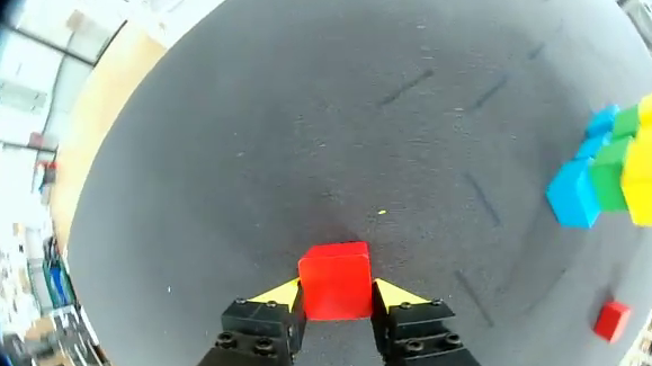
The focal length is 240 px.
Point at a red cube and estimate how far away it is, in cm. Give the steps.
Pixel: (336, 278)
Edge pixels: (301, 285), (372, 279)
Apparent span = √((372 - 301)² + (285 - 279)²) = 71 px
Physical span ≈ 3.0 cm
Distance = focal length · physical span / apparent span = 240 · 3.0 / 71 = 10.1 cm
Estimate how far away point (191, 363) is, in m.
0.129
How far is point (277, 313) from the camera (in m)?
0.075
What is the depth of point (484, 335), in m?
0.107
